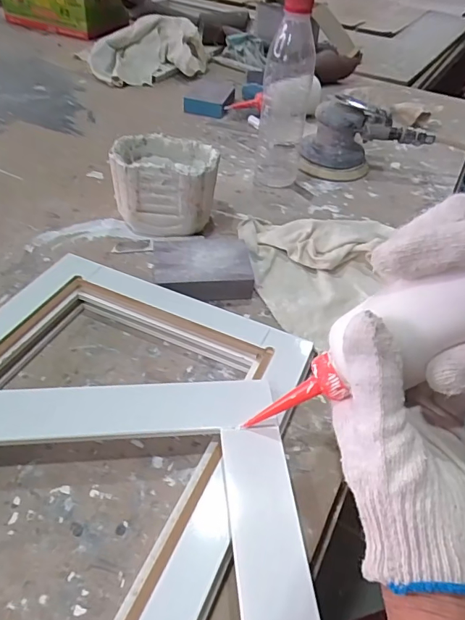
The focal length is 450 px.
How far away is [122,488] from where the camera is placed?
31.1 centimetres

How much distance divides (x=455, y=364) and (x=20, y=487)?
28.3 centimetres

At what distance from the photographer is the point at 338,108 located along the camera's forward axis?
0.63 m

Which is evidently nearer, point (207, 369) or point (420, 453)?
point (420, 453)

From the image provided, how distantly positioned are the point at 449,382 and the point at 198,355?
0.22m

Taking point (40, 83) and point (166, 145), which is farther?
point (40, 83)

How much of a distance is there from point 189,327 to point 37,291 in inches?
5.99

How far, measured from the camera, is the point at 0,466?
1.035 feet

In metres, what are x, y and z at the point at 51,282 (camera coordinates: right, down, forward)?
(-0.173, -0.027, 0.433)

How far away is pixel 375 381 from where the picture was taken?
0.750 ft

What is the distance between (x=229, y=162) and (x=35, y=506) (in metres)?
0.53

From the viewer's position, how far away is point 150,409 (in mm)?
315

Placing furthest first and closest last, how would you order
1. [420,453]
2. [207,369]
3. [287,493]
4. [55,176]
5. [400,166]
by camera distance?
[400,166], [55,176], [207,369], [287,493], [420,453]

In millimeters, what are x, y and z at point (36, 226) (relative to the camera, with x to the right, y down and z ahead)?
(-228, -97, 527)

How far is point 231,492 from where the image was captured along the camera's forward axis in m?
0.28

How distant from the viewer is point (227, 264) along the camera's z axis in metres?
0.45

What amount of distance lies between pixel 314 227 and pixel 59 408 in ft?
1.06

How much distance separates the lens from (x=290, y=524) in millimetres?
268

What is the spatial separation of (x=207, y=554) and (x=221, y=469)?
0.05 metres

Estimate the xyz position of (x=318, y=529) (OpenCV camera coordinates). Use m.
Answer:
(0.057, 0.146, 0.300)

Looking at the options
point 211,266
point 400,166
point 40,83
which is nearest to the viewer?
point 211,266

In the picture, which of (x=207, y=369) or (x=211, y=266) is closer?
(x=207, y=369)

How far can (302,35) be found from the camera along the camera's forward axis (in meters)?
0.53
